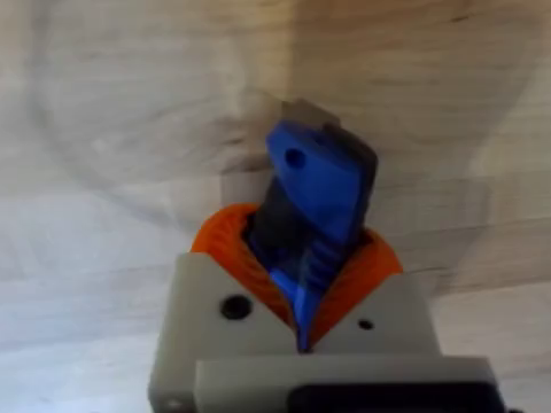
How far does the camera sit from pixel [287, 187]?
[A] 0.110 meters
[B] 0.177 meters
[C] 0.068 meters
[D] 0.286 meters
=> B
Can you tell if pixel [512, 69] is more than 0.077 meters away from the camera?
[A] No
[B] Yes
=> B
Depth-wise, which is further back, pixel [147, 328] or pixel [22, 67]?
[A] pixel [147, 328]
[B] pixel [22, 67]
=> A
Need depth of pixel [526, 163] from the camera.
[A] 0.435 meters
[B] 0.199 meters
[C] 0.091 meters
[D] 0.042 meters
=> B
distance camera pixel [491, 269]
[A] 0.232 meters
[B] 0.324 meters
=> A
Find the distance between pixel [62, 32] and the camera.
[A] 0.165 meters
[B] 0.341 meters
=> A
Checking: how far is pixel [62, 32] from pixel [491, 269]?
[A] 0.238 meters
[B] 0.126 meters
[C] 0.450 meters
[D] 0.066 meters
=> A
